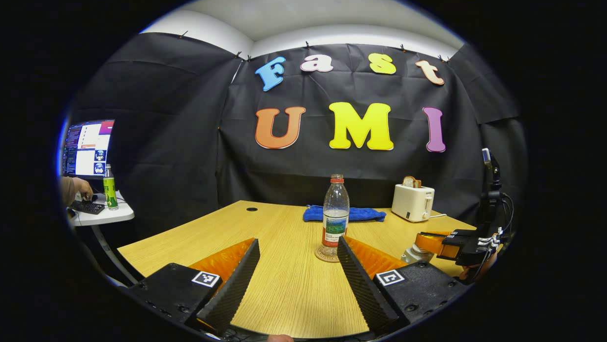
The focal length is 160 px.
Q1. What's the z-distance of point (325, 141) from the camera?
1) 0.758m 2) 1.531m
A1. 1)

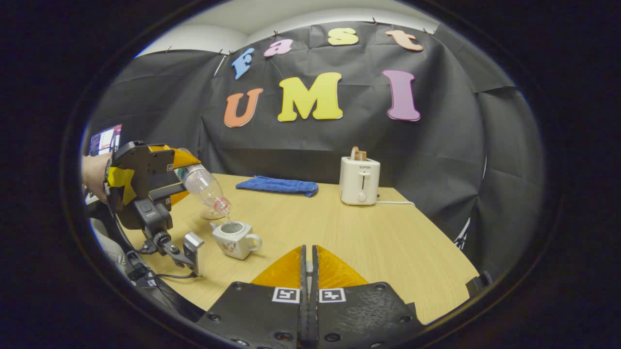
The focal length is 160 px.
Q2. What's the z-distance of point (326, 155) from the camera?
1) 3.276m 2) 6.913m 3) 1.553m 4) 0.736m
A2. 4)

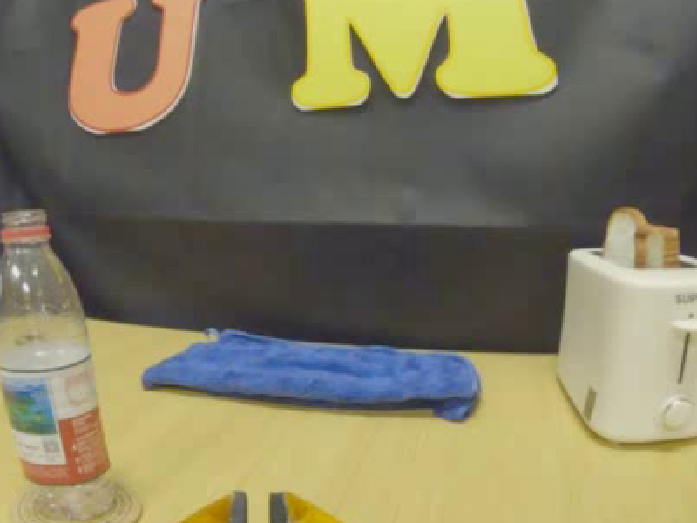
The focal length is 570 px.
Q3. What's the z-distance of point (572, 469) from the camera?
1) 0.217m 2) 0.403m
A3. 2)

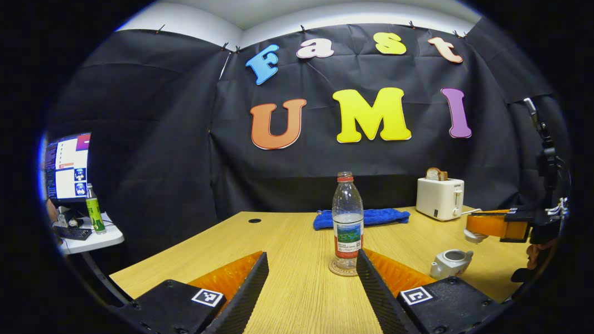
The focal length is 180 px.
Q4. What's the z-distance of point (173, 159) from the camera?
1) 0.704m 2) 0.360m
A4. 1)

